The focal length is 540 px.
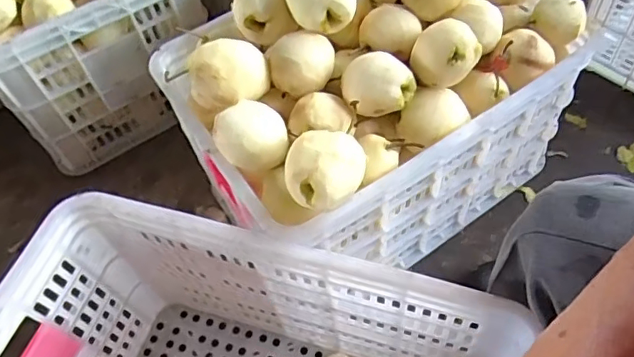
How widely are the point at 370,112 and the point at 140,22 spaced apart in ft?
1.493

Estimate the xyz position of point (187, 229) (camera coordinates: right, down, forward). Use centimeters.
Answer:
(-13.4, 5.3, 58.9)

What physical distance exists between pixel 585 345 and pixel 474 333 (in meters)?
0.269

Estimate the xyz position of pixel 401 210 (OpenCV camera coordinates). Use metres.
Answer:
(0.108, 0.040, 0.689)

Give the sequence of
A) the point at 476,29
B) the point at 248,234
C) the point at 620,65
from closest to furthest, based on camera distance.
the point at 248,234
the point at 476,29
the point at 620,65

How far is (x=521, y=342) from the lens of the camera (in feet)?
1.685

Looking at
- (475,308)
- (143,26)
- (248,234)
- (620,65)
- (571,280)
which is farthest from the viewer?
(620,65)

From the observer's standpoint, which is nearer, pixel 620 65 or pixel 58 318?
pixel 58 318

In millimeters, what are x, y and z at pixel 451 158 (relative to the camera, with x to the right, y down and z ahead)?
(163, -24, 647)

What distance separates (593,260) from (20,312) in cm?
54.4

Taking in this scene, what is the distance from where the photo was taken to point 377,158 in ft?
1.976

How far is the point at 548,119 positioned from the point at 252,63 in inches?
17.25

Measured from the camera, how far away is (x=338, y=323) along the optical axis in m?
0.700

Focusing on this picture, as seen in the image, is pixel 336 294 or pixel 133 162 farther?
pixel 133 162

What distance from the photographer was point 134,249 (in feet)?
2.274

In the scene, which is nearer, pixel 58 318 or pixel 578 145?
pixel 58 318

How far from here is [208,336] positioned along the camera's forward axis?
0.819 m

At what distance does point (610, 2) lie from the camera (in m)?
0.881

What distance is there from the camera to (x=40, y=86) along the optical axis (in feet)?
2.766

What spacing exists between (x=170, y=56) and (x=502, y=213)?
574mm

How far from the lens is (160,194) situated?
96.8 cm

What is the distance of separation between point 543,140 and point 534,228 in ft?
1.564

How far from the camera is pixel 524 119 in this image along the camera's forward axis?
699 mm
